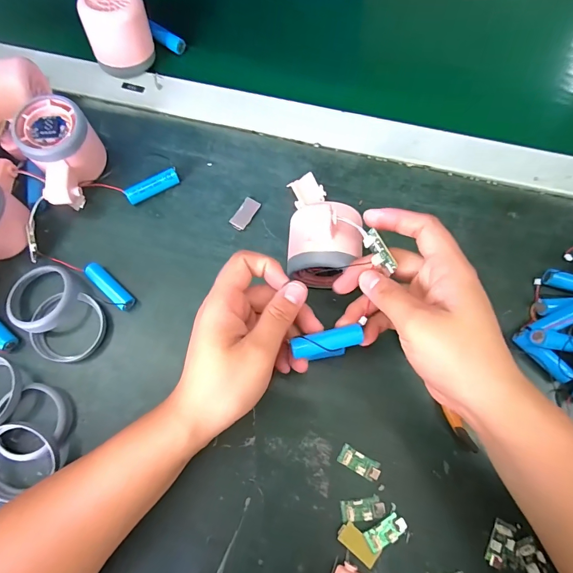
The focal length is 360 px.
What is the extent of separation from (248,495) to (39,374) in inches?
7.81

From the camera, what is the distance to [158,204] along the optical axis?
1.106 feet

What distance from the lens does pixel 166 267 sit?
32.2 cm

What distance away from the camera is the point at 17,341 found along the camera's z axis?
288 millimetres

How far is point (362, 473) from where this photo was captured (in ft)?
0.891

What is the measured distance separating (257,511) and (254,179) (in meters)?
0.283

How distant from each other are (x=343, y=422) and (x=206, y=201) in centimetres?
22.8

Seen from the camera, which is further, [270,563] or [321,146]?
[321,146]

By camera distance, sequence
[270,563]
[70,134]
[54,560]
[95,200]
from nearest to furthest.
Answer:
[54,560] < [270,563] < [70,134] < [95,200]

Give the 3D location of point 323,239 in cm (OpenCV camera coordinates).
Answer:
(2.6, -3.4, 26.9)

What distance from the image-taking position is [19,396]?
0.880ft

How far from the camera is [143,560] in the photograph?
0.822 ft

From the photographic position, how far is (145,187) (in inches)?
12.93

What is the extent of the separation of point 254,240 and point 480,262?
0.685 ft

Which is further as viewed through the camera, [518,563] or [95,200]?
[95,200]

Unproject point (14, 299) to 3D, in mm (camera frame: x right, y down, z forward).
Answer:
(-229, 11, 293)

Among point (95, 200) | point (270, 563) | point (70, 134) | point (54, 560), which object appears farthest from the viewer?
point (95, 200)

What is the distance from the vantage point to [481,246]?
35.0 cm

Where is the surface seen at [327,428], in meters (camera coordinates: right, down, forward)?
(0.032, 0.114, 0.285)

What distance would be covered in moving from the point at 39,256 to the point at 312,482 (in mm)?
299

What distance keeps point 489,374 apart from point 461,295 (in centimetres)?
4.5

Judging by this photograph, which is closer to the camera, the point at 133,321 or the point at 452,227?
the point at 133,321

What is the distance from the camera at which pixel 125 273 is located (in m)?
0.319
